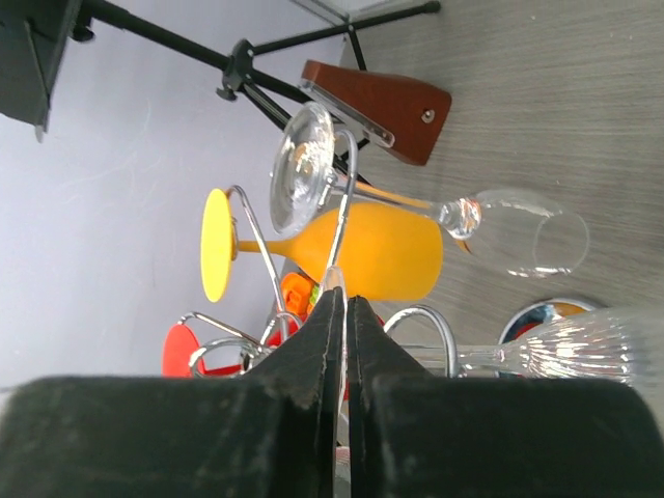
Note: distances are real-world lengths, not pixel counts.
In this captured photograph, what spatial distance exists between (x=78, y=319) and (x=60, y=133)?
1.054 ft

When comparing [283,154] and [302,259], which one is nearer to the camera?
[283,154]

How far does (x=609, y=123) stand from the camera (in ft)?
1.426

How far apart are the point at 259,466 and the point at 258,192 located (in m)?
0.919

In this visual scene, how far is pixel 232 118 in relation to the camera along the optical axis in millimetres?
865

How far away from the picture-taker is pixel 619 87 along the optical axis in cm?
43.2

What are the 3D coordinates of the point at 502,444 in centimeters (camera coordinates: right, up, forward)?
(1.2, -1.4, 3.1)

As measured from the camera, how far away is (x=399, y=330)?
622 millimetres

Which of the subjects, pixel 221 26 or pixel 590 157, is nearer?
pixel 590 157

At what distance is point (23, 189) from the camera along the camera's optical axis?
2.387 feet

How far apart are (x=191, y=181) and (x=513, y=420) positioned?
0.880 meters

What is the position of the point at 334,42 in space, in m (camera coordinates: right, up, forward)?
(0.006, 0.427, 0.923)

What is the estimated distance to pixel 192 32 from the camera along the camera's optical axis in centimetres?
79.8

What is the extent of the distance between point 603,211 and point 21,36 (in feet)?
1.971

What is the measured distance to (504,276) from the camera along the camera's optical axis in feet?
1.649

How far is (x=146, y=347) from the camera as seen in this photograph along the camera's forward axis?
894 mm

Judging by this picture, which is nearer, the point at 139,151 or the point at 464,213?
the point at 464,213

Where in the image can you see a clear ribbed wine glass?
(659,358)
